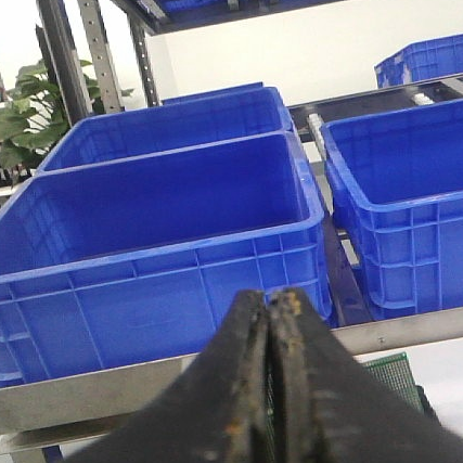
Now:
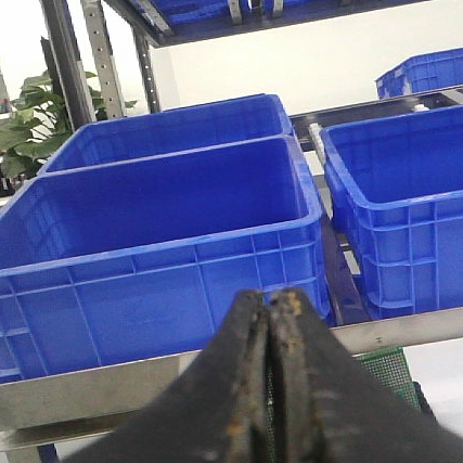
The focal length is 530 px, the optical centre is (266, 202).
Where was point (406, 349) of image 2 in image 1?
[409, 351]
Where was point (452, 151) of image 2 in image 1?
[454, 145]
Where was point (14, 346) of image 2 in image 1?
[16, 350]
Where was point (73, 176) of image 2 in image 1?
[71, 174]
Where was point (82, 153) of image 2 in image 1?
[80, 149]
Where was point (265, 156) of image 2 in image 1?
[265, 153]
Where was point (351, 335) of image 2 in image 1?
[353, 336]
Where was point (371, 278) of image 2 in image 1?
[373, 278]
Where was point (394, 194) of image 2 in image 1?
[395, 189]
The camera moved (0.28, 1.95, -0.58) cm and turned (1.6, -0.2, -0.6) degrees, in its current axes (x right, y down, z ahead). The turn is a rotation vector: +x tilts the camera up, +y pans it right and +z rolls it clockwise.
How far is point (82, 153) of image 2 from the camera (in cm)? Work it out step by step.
Same point in image 1: (80, 149)
Lens distortion: small
Corrected for the turn = (80, 149) rotated by (-1.6, 0.2, 0.6) degrees = (83, 162)
Shift in y = 162 - 153 = 9 px, too small to triangulate
Estimated depth ≈ 112.3 cm
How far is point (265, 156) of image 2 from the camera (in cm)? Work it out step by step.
Same point in image 1: (265, 153)
Lens distortion: small
Corrected for the turn = (265, 153) rotated by (-1.6, 0.2, 0.6) degrees = (267, 168)
Shift in y = 168 - 156 = 12 px
Pixels from centre = 168 - 202 = -34 px
Depth = (focal length × move down - pixels from centre × move ahead) / shift = (530 × 1.95 - (-34) × (-0.58)) / 12 = (1033.5 - 19.72) / 12 = 1013.78 / 12 = 84.5 cm
